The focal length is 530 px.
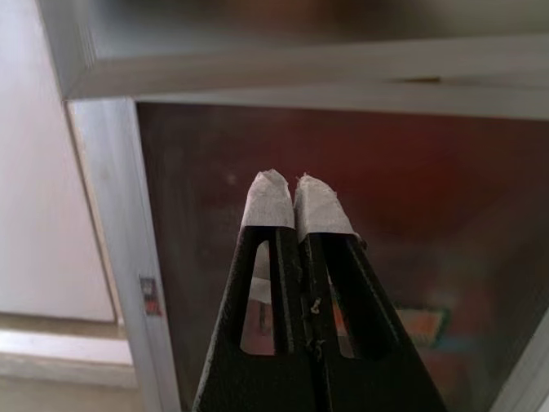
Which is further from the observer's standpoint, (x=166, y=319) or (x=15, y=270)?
(x=15, y=270)

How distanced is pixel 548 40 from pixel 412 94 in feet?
0.44

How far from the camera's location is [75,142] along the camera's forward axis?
890mm

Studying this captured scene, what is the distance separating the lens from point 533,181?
622mm

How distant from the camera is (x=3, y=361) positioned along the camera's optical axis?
4.118ft

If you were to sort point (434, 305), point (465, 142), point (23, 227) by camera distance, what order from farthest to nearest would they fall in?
point (23, 227)
point (434, 305)
point (465, 142)

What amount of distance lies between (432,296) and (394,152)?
9.80 inches

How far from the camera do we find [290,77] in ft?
1.51

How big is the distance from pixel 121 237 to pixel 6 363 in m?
0.78

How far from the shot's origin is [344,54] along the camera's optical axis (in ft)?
1.53

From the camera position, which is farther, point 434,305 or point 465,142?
point 434,305

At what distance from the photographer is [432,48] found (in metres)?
0.47

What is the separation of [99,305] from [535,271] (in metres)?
0.86

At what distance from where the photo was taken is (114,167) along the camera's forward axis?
650 mm

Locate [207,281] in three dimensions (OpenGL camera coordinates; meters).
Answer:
(-0.098, -0.109, -0.768)

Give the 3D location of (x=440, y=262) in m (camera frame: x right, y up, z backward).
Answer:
(0.217, -0.074, -0.710)

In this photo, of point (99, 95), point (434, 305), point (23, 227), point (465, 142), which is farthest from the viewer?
point (23, 227)

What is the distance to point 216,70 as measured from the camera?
1.467 feet

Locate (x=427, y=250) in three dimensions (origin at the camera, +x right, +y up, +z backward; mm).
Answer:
(198, -57, -699)

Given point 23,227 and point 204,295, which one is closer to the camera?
point 204,295

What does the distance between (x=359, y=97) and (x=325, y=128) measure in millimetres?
51

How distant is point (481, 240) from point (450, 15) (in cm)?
28.7

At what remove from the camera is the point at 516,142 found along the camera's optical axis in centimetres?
59.1
